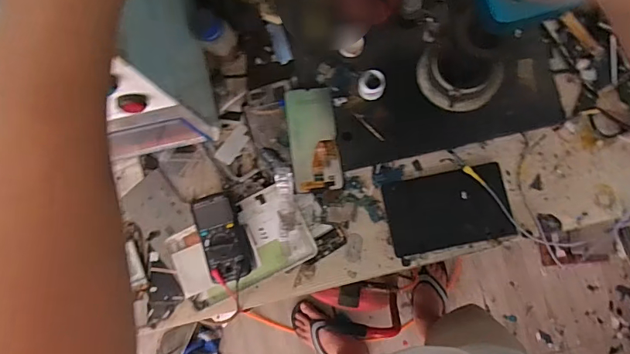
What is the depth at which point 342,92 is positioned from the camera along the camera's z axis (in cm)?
67.3

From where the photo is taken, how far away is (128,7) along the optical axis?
1.490 ft

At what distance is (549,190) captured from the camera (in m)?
0.660

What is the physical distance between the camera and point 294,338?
54.18 inches

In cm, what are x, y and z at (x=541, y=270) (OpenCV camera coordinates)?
(69.1, 28.7, 134.8)

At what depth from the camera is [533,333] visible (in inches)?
52.04

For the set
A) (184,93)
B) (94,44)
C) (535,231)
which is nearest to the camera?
(94,44)

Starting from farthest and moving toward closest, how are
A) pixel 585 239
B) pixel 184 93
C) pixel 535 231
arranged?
pixel 585 239
pixel 535 231
pixel 184 93

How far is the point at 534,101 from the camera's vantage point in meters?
0.662

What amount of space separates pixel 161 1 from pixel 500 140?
20.05 inches

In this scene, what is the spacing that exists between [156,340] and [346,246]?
2.116ft

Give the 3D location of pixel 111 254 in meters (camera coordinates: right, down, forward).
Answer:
(-0.120, 0.046, 0.260)

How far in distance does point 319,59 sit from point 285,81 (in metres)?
0.063

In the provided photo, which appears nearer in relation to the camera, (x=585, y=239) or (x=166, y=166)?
(x=166, y=166)

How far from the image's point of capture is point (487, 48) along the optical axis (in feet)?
1.470

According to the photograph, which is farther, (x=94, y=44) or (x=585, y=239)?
(x=585, y=239)

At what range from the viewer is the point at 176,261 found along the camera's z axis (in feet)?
2.178

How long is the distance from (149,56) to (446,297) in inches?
45.00

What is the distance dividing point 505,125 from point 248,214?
0.412m

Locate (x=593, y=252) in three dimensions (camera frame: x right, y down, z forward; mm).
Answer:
(821, 223, 1304)

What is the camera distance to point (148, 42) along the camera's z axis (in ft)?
1.583

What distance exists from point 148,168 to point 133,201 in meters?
0.056

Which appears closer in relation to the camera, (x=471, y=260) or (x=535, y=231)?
(x=535, y=231)
